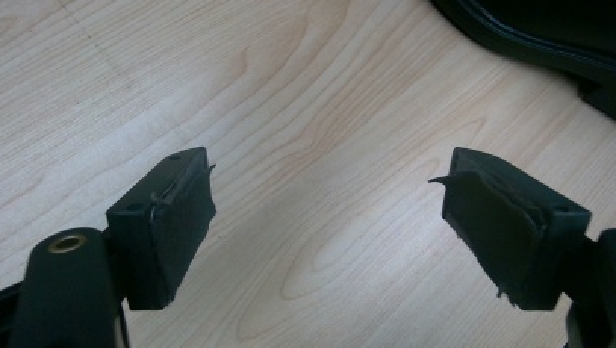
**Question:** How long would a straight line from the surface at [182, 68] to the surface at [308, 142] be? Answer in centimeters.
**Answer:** 8.9 cm

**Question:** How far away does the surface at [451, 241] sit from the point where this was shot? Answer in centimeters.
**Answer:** 19.8 cm

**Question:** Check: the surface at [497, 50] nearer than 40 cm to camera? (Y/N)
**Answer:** Y

